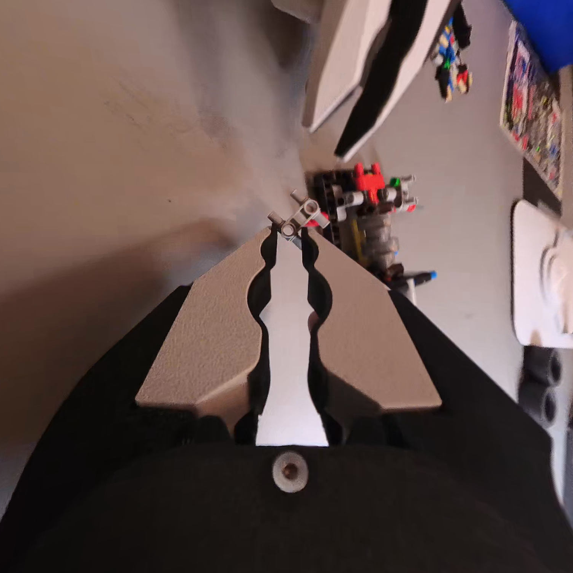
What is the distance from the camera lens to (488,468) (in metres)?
0.06

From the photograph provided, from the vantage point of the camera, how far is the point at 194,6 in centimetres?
14.8

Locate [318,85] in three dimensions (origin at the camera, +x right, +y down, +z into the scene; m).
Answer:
(0.013, -0.081, 0.115)

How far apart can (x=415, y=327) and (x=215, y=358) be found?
5.3 centimetres

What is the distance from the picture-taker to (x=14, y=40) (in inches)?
4.41

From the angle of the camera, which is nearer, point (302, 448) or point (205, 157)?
point (302, 448)

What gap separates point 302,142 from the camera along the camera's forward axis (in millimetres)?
186

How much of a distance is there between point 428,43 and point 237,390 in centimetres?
18.5

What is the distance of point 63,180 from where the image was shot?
12.2 centimetres

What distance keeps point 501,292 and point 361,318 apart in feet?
1.05

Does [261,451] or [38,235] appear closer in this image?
[261,451]

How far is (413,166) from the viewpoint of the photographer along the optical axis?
0.25 meters

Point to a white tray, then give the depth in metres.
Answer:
[543, 272], 0.374 metres

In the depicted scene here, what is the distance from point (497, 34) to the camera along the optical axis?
1.118 ft

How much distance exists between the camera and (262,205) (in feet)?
0.56

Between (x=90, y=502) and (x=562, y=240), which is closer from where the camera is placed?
(x=90, y=502)

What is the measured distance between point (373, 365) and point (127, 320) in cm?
10.9

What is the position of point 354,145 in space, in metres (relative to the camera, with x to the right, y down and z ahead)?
(0.034, -0.073, 0.149)
